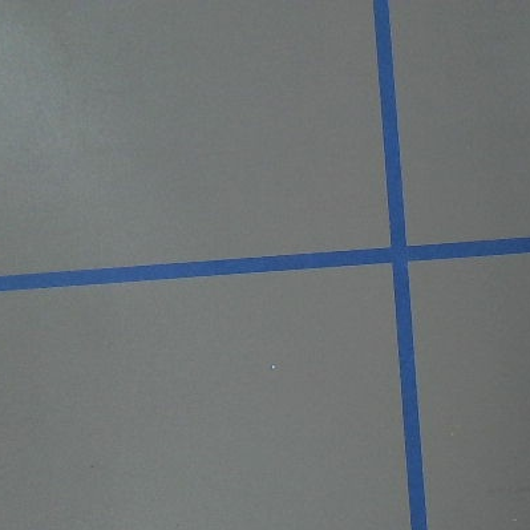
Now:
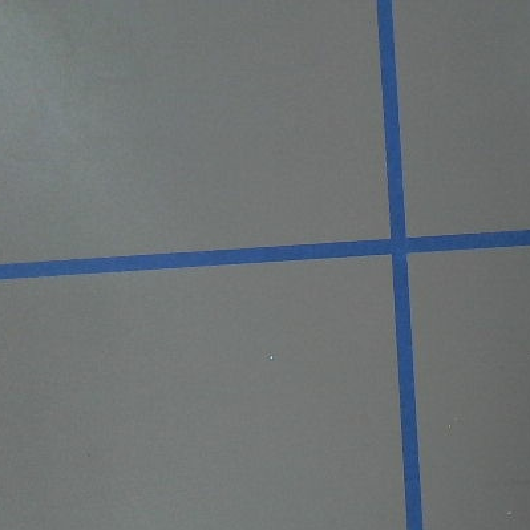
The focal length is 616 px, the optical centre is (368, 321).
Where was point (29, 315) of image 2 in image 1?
[30, 326]
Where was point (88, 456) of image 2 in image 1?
[90, 466]
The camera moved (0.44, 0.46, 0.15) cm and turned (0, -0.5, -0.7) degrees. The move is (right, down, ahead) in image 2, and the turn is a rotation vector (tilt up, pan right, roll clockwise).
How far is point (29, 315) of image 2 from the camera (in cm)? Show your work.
Same point in image 1: (30, 326)
Lens distortion: small
With the camera's turn undone = (30, 326) rotated by (0, 0.5, 0.7) degrees = (37, 322)
Shift in x = 37 - 29 = 8 px, too small to triangulate
Depth by eye ≈ 41.1 cm
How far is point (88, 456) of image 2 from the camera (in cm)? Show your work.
Same point in image 1: (90, 466)
Lens distortion: small
With the camera's turn undone = (90, 466) rotated by (0, 0.5, 0.7) degrees = (95, 462)
Shift in x = 95 - 88 = 7 px, too small to triangulate
Depth by eye ≈ 40.3 cm
